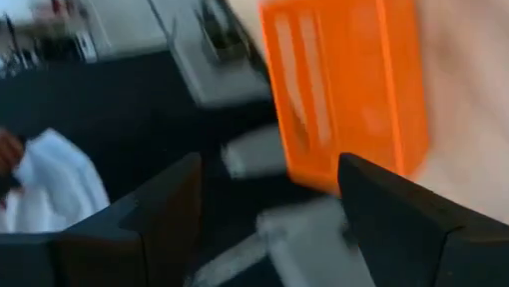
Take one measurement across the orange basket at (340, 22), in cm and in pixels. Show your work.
True span ≈ 11.6 cm
Edges: (273, 91), (420, 66)
Span in the image = √((420 − 273)² + (91 − 66)²) = 149 px
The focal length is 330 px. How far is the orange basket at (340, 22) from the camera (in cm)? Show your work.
Distance = focal length × true span / span in the image = 330 × 11.6 / 149 = 25.7 cm
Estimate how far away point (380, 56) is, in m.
0.25
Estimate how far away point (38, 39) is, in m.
4.14
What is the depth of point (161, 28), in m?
2.64
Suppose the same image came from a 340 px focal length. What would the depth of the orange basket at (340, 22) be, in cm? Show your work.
Distance = focal length × true span / span in the image = 340 × 11.6 / 149 = 26.5 cm
